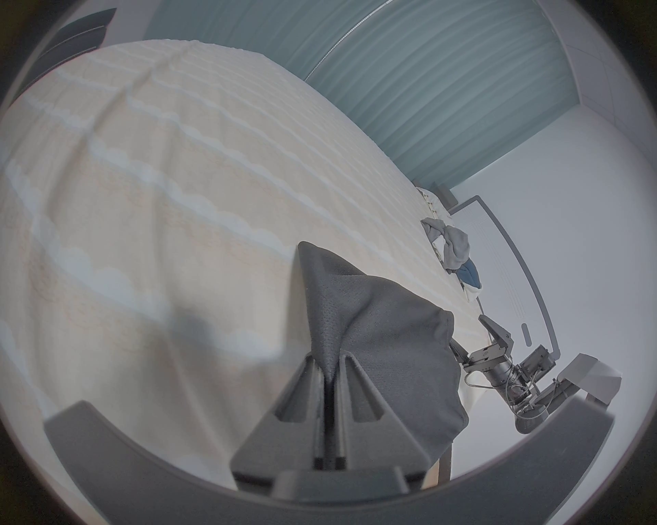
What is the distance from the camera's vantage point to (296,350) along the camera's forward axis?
0.351ft

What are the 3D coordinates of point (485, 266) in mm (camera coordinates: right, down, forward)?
(1166, 29, 1048)

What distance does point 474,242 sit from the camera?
1163mm

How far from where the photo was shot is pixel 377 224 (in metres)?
0.30

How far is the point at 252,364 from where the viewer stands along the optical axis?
0.279 feet

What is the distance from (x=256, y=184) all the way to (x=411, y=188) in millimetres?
1178

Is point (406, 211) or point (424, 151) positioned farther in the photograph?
point (424, 151)

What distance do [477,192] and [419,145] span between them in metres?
0.72

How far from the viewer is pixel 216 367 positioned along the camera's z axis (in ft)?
0.24

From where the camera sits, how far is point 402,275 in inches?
10.95

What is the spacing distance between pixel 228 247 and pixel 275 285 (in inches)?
1.61

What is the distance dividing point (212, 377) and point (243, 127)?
25.1cm

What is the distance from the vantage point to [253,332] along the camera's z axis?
0.09 meters

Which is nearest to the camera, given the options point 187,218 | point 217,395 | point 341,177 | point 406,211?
point 217,395

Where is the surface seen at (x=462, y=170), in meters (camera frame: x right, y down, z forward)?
(1.365, -0.937, 1.399)

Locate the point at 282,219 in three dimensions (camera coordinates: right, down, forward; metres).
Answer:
(-0.040, -0.038, 0.153)

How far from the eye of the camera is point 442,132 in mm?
1141

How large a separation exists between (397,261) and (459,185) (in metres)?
1.92

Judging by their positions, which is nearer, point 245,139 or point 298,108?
point 245,139

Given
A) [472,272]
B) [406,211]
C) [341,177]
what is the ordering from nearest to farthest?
[341,177] < [406,211] < [472,272]

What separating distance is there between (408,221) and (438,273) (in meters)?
0.18

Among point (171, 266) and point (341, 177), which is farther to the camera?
point (341, 177)

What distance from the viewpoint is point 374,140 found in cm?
129.2
